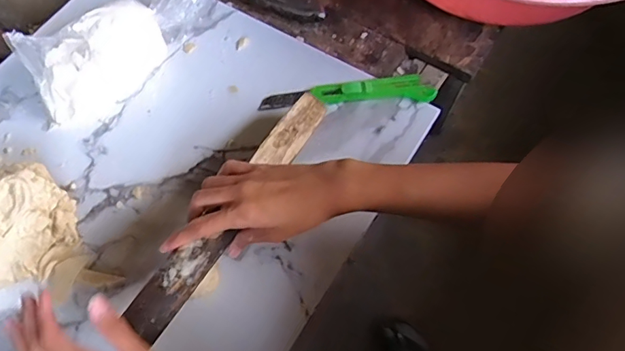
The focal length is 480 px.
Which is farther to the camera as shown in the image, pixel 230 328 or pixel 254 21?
pixel 254 21

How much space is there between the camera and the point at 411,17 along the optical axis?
63.8 centimetres

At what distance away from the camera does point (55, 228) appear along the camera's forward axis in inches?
18.25

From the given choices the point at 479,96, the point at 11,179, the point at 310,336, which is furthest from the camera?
the point at 479,96

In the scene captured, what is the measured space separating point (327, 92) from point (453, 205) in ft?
0.735

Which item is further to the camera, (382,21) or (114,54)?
(382,21)

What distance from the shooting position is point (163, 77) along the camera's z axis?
57.6cm

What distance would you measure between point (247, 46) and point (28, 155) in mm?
290

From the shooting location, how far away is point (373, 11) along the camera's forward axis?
63.9cm

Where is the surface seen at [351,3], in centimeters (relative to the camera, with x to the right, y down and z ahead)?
(5.1, -22.9, 64.5)

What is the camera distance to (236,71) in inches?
22.88

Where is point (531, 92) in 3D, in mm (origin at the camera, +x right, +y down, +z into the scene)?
(632, -241, 1468)

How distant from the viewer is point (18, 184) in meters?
0.436

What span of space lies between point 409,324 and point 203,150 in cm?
90.2

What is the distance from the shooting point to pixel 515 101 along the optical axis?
4.893 ft

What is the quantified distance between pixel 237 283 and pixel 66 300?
0.554 ft

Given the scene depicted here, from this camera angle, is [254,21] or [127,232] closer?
[127,232]

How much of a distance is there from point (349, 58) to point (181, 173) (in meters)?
0.255

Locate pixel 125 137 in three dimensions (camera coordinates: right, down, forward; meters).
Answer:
(-0.216, -0.044, 0.539)

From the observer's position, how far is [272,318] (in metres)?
0.465

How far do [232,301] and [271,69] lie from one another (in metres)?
0.281

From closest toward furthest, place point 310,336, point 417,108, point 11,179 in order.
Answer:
point 11,179
point 417,108
point 310,336

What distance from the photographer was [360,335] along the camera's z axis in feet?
4.172
